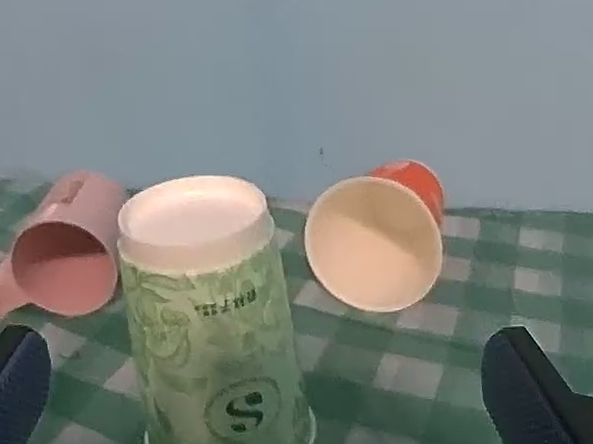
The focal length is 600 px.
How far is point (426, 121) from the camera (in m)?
0.462
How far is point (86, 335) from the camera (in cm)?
36.5
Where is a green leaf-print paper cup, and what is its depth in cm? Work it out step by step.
Position in the image: (229, 420)
Edges: (132, 353), (291, 321)
Size in pixels = sqrt((291 - 132)**2 + (353 - 321)**2) = 162 px
Physical size ~ 6.6 cm
Depth = focal length * physical size / size in pixels = 600 * 6.6 / 162 = 24.4 cm
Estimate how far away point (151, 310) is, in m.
0.218
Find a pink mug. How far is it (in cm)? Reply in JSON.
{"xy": [60, 266], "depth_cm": 41.8}
